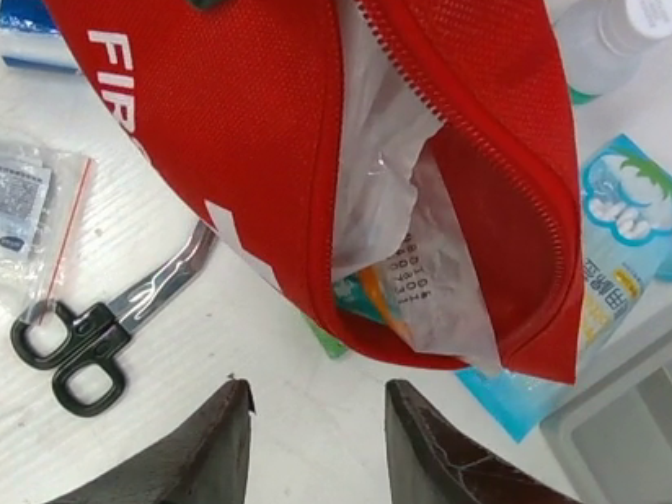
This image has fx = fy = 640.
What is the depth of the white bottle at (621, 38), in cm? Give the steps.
Actual size ≈ 3.6 cm
Edge pixels: (604, 0), (636, 70)
Apparent size = √((636 − 604)² + (70 − 0)²) = 77 px
Depth = focal length × actual size ÷ apparent size = 640 × 3.6 ÷ 77 = 29.9 cm
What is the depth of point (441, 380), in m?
0.353
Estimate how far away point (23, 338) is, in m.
0.315
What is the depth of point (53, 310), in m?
0.318
